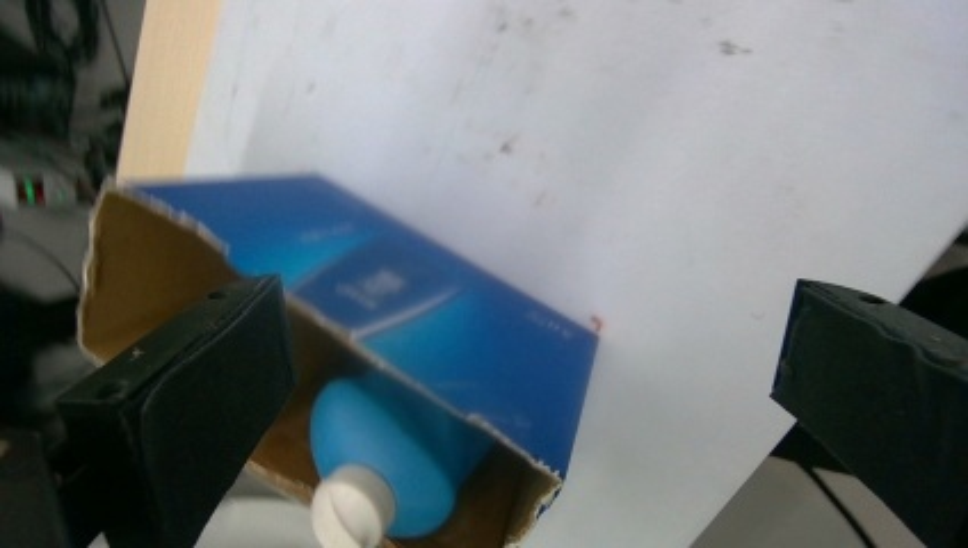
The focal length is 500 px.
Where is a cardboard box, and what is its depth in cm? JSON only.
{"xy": [398, 309], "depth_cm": 25.0}
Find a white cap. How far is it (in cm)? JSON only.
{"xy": [355, 505], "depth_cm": 19.8}
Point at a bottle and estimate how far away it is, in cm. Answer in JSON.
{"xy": [398, 453], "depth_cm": 21.7}
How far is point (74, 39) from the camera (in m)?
1.186
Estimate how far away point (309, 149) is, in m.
0.375
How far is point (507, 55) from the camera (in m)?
0.319
